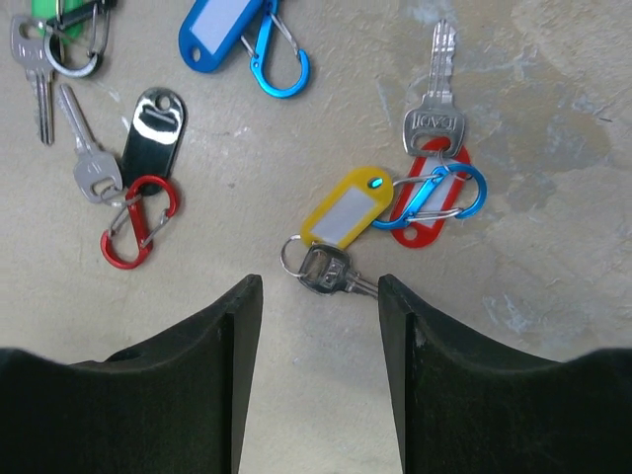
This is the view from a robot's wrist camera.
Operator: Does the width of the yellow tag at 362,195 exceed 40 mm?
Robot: No
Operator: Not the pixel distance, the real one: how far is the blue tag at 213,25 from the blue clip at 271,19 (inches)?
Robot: Approx. 0.9 in
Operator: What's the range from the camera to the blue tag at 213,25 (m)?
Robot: Approx. 0.152 m
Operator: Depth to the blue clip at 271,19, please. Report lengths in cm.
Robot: Approx. 15.2 cm
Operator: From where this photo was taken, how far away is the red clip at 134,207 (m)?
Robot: Approx. 0.175 m
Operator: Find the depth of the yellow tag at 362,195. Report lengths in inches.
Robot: Approx. 6.3 in
